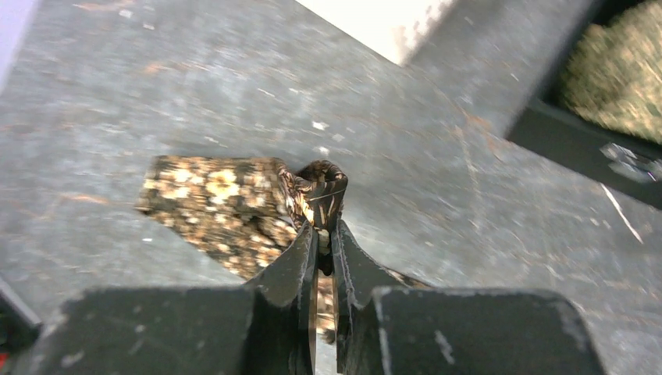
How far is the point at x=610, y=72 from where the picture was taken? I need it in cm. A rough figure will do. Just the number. 18
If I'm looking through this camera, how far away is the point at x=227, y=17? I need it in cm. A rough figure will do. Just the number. 37
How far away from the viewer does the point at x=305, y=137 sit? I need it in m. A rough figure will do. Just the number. 0.32
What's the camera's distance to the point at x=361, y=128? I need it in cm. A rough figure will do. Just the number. 30
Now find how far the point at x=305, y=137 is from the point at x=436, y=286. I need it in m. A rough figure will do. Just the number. 0.17
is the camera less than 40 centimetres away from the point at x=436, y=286 yes
